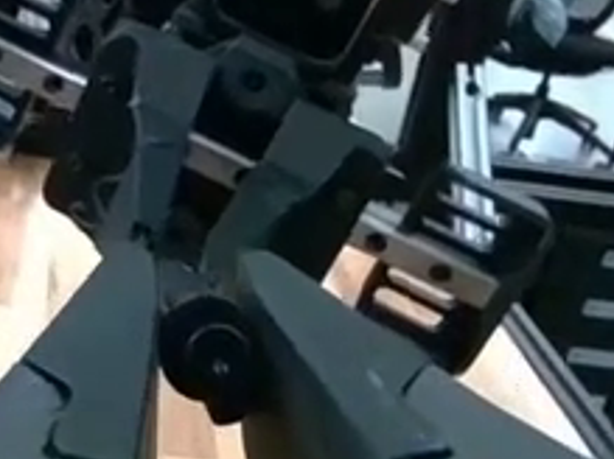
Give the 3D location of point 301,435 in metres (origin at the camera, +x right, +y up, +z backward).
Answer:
(-0.001, -0.018, -0.083)

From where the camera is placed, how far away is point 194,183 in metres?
0.242

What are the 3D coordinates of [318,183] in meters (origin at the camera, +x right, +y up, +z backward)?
(0.002, 0.012, -0.230)

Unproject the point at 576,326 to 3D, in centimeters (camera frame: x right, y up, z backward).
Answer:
(20.1, -7.2, -76.6)

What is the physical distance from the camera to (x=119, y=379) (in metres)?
0.072

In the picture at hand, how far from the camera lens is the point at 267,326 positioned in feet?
0.297

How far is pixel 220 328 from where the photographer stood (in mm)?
96

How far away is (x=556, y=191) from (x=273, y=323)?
0.678 m

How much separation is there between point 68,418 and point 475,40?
0.623 metres

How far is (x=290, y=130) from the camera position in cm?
23.7

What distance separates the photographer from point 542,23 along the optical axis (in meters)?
3.326

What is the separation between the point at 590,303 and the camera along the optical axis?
2.496ft

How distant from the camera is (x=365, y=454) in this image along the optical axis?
0.226 ft

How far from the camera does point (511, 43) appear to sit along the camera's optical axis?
340.7cm
